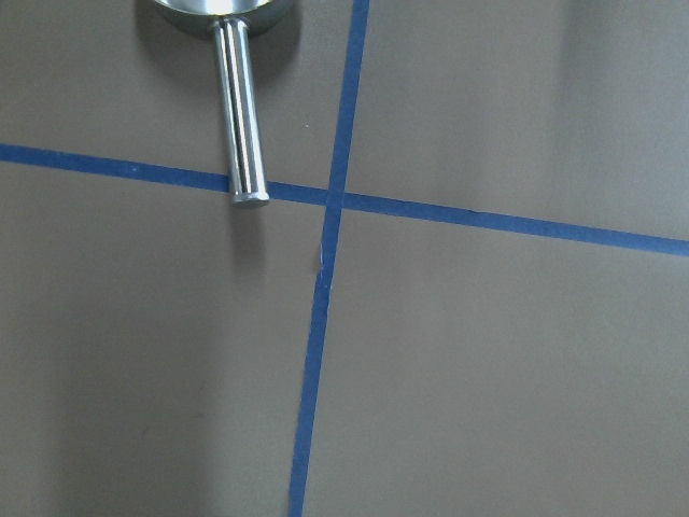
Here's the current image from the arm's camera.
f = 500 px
**Question:** How far apart are the spot at <514, 498> and the spot at <351, 234> in real space, point to point?
**Answer:** 194 mm

**Question:** What's the as-the-crow-flies distance from the spot at <436, 299> to the spot at <281, 253>?
**Answer:** 99 mm

**Question:** How far off is the spot at <530, 44> from the spot at <501, 362>?
**Answer:** 201 mm

**Question:** Is the spot at <530, 44> at less than 400 mm from the camera? Yes or no?
**Answer:** yes

**Question:** how far away is the spot at <351, 234> from the camera in this shot
**Answer:** 301 mm

